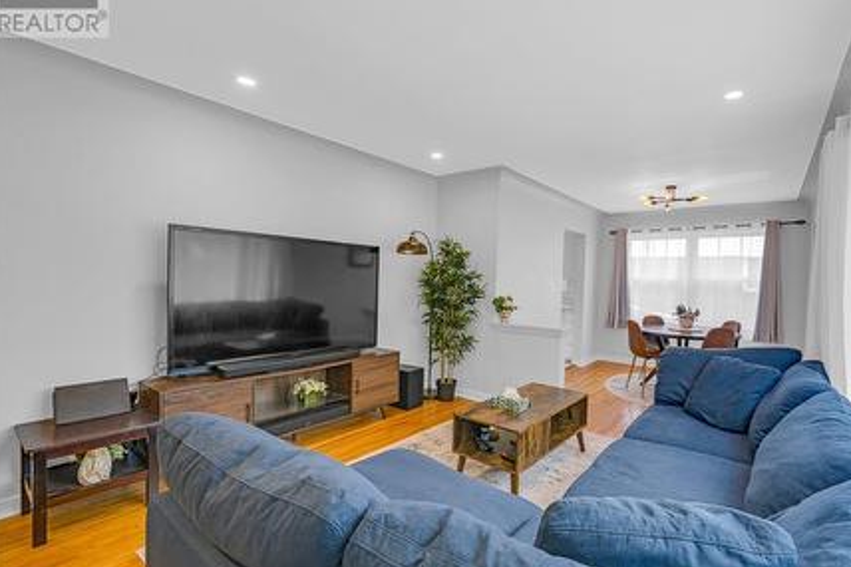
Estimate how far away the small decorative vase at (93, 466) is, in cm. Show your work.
Endpoints: (95, 448), (95, 485)
Actual span ~ 18.9 cm
Span in the image = 485 - 448 = 37 px
Focal length ~ 420 px
Depth = focal length * actual span / span in the image = 420 * 18.9 / 37 = 214.5 cm
